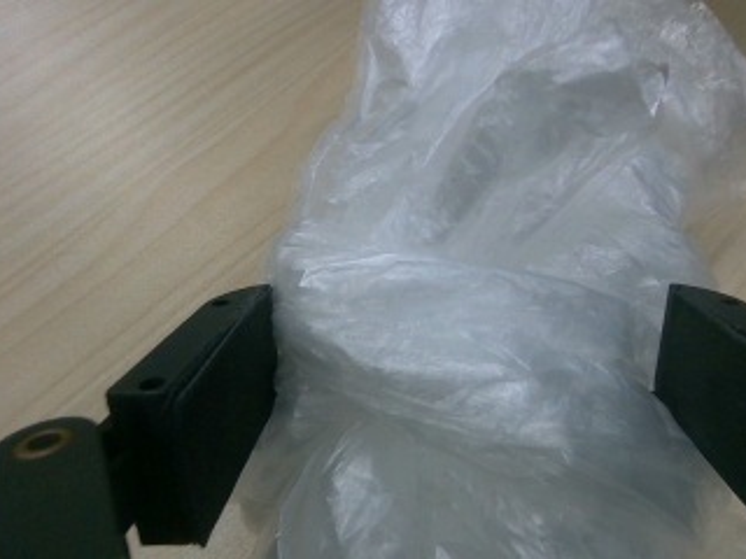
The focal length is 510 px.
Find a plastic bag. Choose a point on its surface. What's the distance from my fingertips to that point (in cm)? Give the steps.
Where the fingertips would meet: pixel (474, 313), depth ≈ 11.4 cm
Plastic bag: pixel (556, 119), depth ≈ 13.3 cm
Ahead = object depth − fingertip depth = 13.3 − 11.4 = 1.9 cm
Right of the fingertips ≈ 2.3 cm
Down from the fingertips ≈ -5.0 cm
Distance = √(ahead² + right² + down²) = √(1.9² + 2.3² + (-5.0)²) = 5.8 cm
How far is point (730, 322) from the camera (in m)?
0.08
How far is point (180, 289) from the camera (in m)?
0.15
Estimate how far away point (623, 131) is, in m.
0.14
